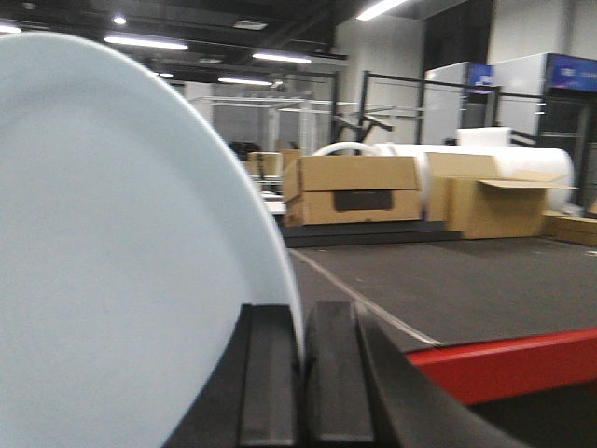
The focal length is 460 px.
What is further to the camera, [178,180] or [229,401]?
[178,180]

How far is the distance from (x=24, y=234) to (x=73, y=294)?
0.028 m

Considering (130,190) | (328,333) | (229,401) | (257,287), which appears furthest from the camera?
(130,190)

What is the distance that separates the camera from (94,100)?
147mm

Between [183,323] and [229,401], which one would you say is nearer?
[229,401]

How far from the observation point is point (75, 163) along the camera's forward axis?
15.6 centimetres

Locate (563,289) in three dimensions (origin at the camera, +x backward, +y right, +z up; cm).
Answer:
(-107.9, 61.6, -18.8)

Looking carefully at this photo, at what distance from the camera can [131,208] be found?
15.0 centimetres

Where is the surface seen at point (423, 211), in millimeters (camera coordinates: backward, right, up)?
(-1806, 492, -10)

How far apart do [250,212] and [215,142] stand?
0.021m

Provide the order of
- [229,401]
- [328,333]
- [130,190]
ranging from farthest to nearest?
1. [130,190]
2. [328,333]
3. [229,401]

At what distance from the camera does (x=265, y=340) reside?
3.77 inches

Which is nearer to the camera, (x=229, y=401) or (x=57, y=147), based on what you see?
(x=229, y=401)

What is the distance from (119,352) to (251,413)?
0.316 feet

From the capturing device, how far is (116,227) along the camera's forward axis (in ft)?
0.503

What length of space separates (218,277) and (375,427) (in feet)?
0.243

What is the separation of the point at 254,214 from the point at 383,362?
53 mm

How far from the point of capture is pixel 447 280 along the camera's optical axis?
1.156 meters

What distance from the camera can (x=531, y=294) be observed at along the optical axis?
105.2 centimetres

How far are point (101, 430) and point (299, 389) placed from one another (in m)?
0.102

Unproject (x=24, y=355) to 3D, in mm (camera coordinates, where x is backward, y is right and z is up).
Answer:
(-162, -95, -51)

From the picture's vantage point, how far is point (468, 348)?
80.4cm

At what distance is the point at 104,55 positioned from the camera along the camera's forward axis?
0.135 meters
